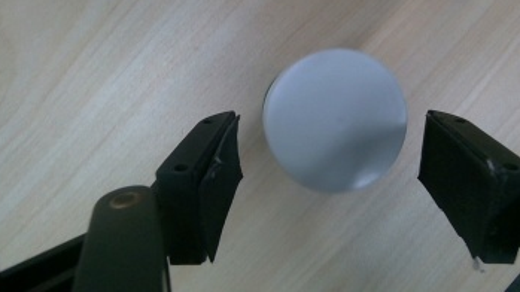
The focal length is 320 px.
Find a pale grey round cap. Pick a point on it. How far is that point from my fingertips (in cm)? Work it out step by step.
Where the fingertips would meet: pixel (328, 131), depth ≈ 11.2 cm
Pale grey round cap: pixel (335, 106), depth ≈ 10.8 cm
Ahead = object depth − fingertip depth = 10.8 − 11.2 = -0.4 cm
Right of the fingertips ≈ 0.2 cm
Down from the fingertips ≈ -0.9 cm
Straight-line distance = √(ahead² + right² + down²) = √((-0.4)² + 0.2² + (-0.9)²) = 1.0 cm
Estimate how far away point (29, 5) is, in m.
0.123
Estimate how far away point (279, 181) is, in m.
0.143
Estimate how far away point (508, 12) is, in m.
0.153
